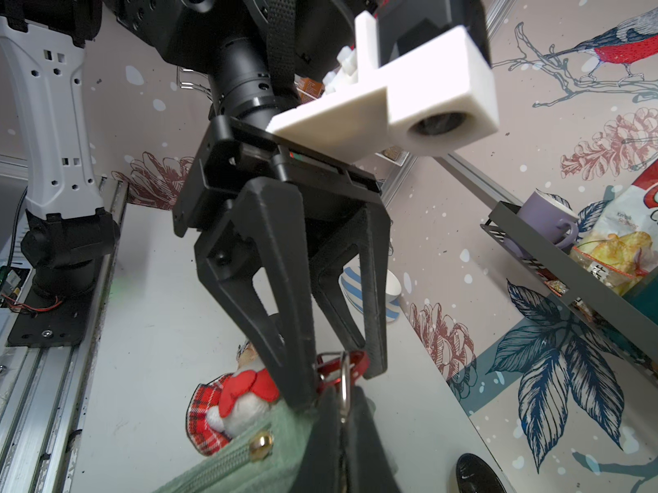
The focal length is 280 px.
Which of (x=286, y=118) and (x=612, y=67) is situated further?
(x=612, y=67)

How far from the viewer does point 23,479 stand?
0.305 meters

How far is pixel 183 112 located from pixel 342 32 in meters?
0.624

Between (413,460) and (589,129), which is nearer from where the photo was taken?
(413,460)

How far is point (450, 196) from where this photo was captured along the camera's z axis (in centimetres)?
80.7

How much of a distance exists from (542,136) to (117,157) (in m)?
0.986

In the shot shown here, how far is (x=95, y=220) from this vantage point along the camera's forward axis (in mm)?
397

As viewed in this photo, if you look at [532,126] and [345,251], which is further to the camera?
[532,126]

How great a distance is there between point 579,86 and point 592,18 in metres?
0.137

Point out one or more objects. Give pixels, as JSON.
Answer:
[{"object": "red carabiner", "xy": [356, 359]}, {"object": "decoration", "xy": [236, 396]}]

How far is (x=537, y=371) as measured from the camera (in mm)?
596

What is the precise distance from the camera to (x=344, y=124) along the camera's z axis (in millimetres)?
115

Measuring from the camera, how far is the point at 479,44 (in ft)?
0.279

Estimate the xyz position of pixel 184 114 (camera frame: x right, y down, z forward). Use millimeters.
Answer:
(-328, -283, 649)

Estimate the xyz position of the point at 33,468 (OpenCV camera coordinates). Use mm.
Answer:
(-313, 221, 314)

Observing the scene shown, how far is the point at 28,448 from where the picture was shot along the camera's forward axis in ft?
1.056

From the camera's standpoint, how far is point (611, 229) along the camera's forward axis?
42.7 cm

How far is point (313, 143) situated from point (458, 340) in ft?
2.508
